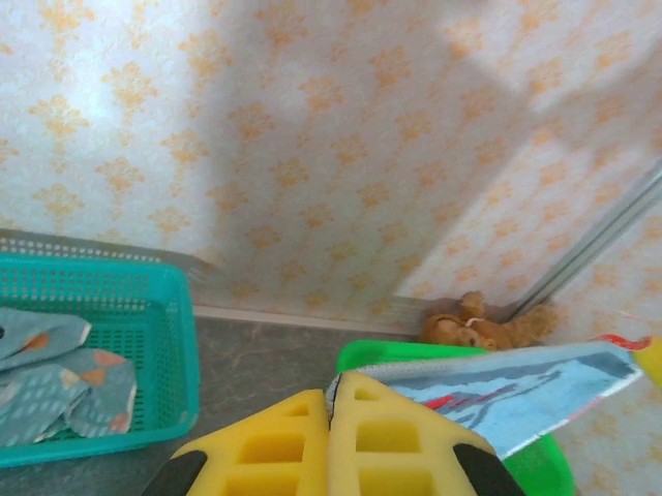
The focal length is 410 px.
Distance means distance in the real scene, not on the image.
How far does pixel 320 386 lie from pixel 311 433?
0.647 m

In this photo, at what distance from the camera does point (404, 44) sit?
0.491 m

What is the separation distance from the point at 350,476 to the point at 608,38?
2.253 feet

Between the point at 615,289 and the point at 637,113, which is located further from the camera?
the point at 615,289

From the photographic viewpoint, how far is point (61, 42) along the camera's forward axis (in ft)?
1.379

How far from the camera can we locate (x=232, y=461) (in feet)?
0.198

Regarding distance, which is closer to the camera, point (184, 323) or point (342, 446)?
point (342, 446)

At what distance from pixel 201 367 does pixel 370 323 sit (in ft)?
1.231

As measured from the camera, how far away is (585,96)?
0.591 metres

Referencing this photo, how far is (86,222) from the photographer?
0.573 meters

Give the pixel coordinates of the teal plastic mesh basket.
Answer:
(166, 341)

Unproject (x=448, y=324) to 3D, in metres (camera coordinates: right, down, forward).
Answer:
(0.238, 0.148, 0.788)

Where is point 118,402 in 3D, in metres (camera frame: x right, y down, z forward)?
(-0.270, 0.200, 0.525)

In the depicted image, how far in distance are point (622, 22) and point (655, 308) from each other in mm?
477

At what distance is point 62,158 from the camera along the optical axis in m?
0.504

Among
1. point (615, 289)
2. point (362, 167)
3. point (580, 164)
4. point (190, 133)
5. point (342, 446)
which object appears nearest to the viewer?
point (342, 446)

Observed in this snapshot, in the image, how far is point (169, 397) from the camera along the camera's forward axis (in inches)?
20.55

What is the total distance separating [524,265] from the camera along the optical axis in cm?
84.2
